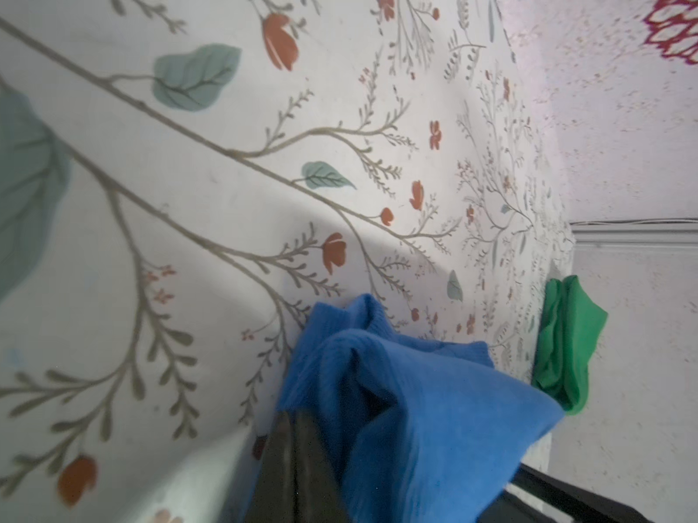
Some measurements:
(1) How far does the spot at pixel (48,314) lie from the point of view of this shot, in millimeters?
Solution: 55 millimeters.
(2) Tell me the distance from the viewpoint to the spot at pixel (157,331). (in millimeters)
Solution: 72 millimeters.
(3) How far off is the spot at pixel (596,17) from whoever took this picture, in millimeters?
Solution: 305 millimeters.
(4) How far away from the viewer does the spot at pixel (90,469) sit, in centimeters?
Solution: 6.2 centimeters.
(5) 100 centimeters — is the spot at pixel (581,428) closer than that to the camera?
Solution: Yes.
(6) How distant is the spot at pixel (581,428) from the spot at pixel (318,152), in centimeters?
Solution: 76.3 centimeters.
